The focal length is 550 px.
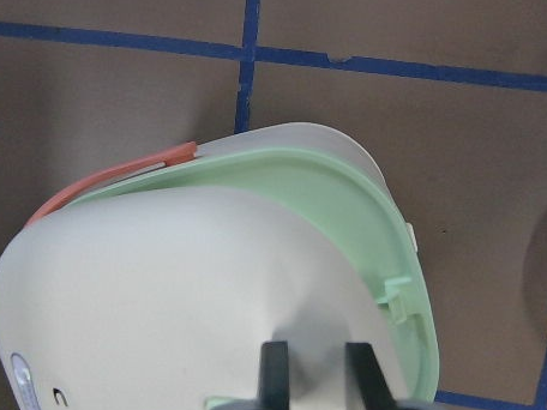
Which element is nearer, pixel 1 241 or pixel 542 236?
pixel 542 236

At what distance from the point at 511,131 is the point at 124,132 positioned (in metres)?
0.273

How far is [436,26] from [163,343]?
27.2 centimetres

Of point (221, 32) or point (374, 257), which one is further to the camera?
point (221, 32)

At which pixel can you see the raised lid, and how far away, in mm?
[166, 297], 196 mm

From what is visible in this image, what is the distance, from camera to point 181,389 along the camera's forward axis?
0.204 meters

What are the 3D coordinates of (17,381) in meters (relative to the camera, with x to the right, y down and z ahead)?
(-0.114, 0.079, 0.253)

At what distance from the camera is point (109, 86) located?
40.0 cm

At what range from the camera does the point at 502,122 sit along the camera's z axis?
369mm

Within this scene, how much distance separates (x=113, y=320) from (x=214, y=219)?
59 millimetres

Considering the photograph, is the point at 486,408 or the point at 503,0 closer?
the point at 503,0

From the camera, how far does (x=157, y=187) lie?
24.8cm

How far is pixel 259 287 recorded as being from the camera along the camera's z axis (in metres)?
0.180

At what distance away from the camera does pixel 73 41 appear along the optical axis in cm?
39.4

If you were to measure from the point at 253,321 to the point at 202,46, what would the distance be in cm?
25.4

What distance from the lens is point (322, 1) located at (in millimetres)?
364

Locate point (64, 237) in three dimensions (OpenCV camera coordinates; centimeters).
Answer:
(-8.0, 1.3, 21.5)

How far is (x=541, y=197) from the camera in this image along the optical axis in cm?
37.9
